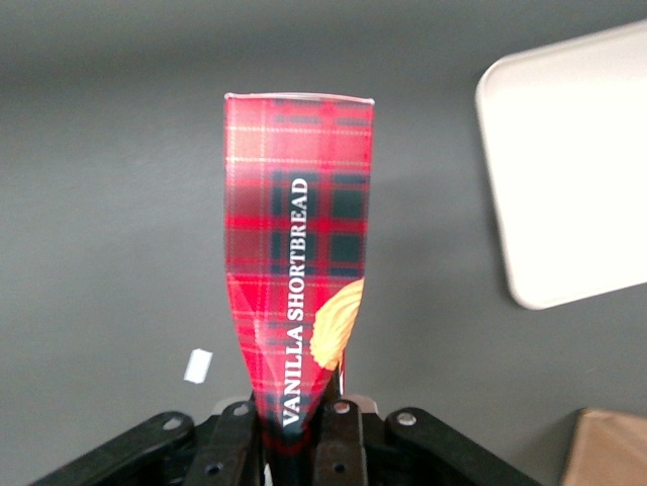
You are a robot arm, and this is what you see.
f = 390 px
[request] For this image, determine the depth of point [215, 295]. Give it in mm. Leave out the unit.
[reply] 418
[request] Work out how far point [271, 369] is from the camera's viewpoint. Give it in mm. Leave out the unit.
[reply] 113
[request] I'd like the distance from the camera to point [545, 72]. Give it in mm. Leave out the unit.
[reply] 399
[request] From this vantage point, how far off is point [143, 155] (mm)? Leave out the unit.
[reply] 394
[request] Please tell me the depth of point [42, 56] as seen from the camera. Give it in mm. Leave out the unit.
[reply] 377
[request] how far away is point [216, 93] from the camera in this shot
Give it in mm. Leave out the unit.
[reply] 389
